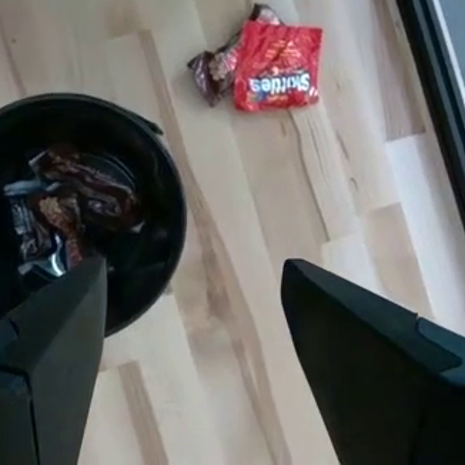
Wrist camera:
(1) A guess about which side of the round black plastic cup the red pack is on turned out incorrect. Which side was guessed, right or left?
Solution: Left
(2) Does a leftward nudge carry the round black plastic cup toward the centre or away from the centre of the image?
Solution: Away from the centre
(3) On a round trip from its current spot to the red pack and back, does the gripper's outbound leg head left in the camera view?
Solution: No
